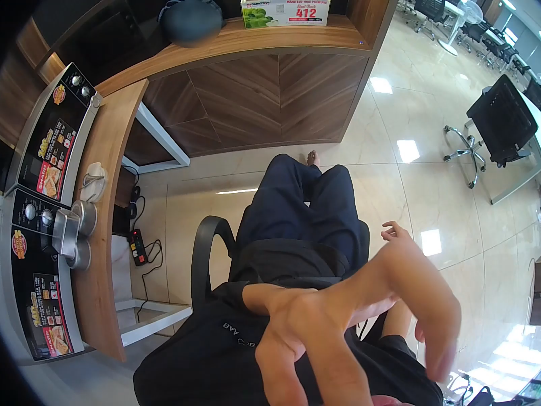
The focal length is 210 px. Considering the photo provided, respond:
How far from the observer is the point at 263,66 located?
69.3cm

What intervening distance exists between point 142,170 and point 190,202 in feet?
1.73

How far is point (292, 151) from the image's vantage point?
132.3 cm

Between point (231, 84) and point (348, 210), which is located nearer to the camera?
point (348, 210)

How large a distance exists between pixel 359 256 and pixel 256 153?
0.98 meters

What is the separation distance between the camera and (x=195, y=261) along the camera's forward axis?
0.50m

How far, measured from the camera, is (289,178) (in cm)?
67.3

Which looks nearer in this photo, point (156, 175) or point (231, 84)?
point (231, 84)

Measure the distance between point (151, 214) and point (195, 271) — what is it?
1012 mm

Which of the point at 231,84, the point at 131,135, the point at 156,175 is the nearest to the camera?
the point at 231,84

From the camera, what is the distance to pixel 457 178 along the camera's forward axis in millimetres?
1117

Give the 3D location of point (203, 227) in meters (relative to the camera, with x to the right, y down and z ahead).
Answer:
(-0.179, 0.064, 0.535)

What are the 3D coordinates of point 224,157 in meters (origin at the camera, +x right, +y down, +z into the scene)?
(-0.320, -0.312, 1.375)

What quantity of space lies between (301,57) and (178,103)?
1.966ft

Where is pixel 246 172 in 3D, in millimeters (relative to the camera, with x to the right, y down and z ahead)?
(-152, -188, 1290)

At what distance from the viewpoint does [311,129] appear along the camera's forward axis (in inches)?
45.24

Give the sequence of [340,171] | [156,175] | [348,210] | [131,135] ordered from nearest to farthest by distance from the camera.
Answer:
[348,210] < [340,171] < [131,135] < [156,175]

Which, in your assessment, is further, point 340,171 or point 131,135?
point 131,135

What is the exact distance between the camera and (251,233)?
1.938 ft

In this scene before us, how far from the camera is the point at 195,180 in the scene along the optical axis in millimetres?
1332

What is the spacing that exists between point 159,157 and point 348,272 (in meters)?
1.31

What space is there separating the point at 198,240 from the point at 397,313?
537mm

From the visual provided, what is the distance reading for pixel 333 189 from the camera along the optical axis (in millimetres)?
651
